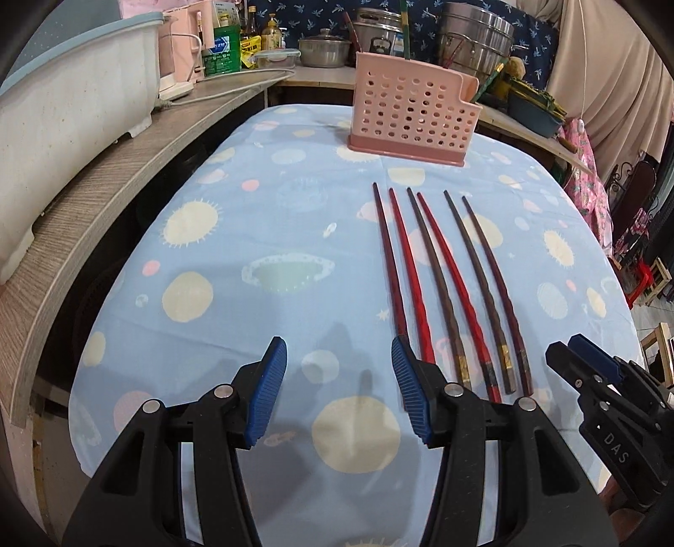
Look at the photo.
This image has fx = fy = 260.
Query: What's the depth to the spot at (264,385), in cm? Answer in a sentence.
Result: From the lens, the spot at (264,385) is about 8 cm away.
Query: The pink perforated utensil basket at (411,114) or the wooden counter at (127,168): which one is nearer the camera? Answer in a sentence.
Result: Of the pink perforated utensil basket at (411,114) and the wooden counter at (127,168), the camera is closer to the wooden counter.
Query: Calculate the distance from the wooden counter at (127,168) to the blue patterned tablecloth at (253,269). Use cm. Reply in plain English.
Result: Straight-line distance, the wooden counter at (127,168) to the blue patterned tablecloth at (253,269): 19 cm.
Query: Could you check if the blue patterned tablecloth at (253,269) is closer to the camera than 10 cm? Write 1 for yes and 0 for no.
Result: 0
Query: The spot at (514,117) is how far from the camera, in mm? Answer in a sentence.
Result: The spot at (514,117) is at a depth of 625 mm.
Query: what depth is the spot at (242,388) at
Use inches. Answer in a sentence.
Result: Looking through the camera, the spot at (242,388) is about 3 in away.
